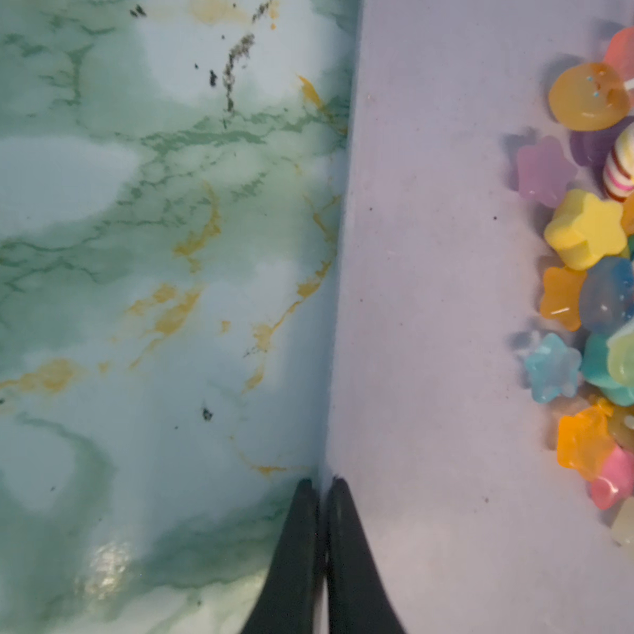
The gap from the gripper tips to the pink star candy at (546, 173) is around twelve centimetres.
